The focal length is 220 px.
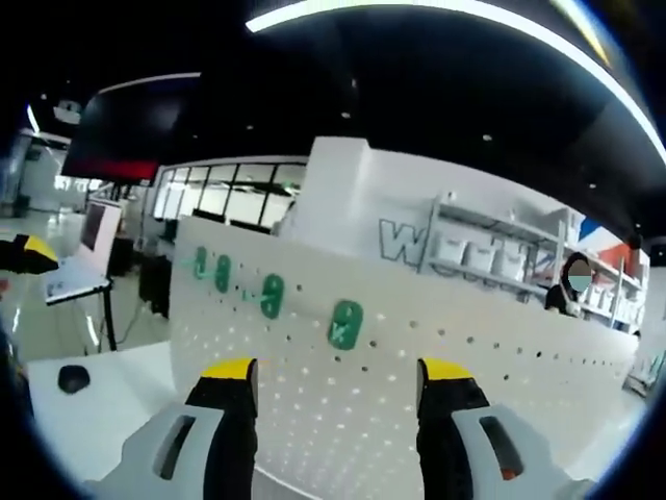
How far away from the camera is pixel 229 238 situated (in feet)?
0.76

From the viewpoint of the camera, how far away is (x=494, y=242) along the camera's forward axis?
7.078ft

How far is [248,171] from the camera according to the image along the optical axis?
13.065ft

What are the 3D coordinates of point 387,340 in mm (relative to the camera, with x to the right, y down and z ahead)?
(41, 66, 167)

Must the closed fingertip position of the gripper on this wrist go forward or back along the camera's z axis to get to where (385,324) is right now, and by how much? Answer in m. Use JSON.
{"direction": "forward", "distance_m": 0.040}

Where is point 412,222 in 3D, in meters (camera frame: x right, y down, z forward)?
(0.911, -0.429, 2.533)

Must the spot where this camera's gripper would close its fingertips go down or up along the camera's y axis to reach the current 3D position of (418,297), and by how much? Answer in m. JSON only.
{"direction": "up", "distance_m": 0.025}

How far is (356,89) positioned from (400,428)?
2.45m

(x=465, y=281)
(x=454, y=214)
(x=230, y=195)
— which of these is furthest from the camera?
(x=230, y=195)

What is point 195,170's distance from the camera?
408.3cm

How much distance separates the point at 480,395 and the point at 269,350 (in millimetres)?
198

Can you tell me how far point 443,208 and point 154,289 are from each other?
325.2cm

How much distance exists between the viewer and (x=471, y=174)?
7.405 feet

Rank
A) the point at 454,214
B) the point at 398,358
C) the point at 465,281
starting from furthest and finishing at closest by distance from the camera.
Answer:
the point at 465,281
the point at 454,214
the point at 398,358

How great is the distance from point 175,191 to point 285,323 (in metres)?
5.75

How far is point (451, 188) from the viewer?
236.5cm

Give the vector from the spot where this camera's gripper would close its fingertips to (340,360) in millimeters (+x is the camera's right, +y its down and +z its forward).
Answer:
(-8, 35, 52)

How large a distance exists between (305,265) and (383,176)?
2.76 metres

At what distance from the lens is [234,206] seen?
4049mm

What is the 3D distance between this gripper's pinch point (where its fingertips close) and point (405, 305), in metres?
0.06

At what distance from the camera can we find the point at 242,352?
0.22m

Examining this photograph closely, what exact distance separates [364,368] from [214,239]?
22.1 centimetres

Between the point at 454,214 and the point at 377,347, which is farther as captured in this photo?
the point at 454,214

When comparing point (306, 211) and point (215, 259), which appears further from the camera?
point (306, 211)

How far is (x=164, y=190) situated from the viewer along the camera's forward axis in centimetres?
405.9

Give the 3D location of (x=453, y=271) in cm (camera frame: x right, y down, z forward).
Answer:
(131.7, 15.2, 225.9)

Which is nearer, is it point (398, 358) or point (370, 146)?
point (398, 358)
